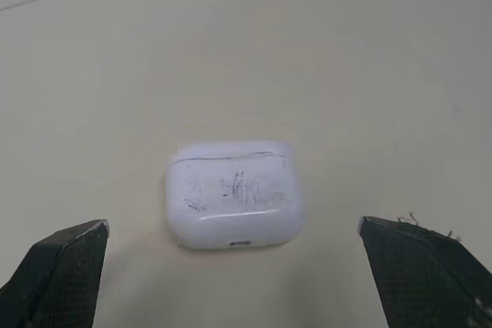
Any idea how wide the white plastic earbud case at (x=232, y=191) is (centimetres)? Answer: roughly 4.5 centimetres
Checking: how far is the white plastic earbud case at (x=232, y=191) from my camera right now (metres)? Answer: 0.119 metres or so.
